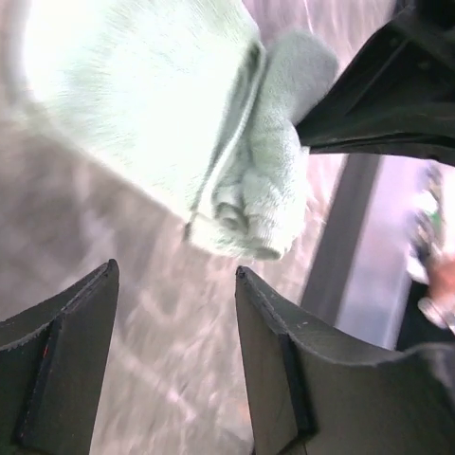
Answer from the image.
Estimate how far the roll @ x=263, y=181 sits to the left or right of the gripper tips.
1.8 inches right
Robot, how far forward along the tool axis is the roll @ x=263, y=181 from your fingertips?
2.9 inches
